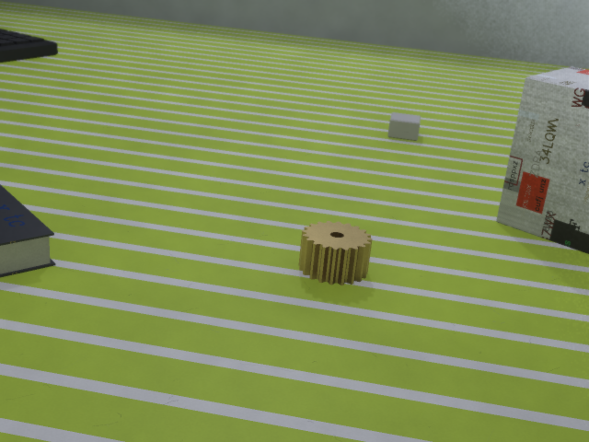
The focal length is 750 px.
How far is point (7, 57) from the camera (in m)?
0.751
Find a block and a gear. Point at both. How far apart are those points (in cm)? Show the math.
Block: at (404, 126), depth ≈ 61.0 cm
Gear: at (335, 252), depth ≈ 35.9 cm
Difference across the image ≈ 11.5 cm
Depth difference = 61.0 - 35.9 = 25.1 cm
Distance = √(difference across the image² + depth difference²) = √(11.5² + 25.1²) = 27.6 cm
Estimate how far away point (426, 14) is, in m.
1.027
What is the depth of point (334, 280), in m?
0.366
